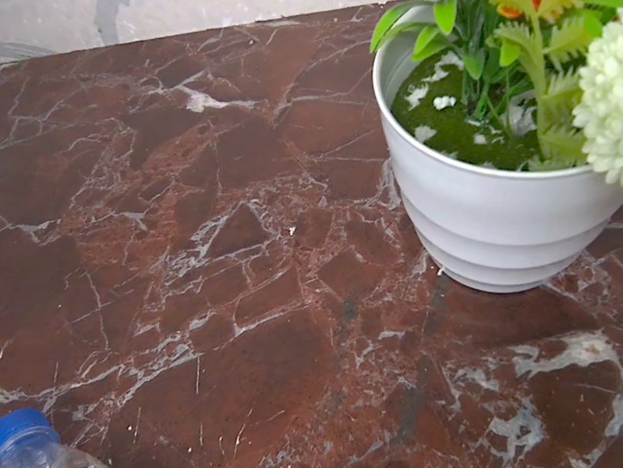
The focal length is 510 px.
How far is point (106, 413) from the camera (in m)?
0.300
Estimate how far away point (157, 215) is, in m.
0.378
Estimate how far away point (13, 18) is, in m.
0.536
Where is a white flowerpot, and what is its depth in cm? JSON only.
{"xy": [505, 225], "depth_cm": 22.0}
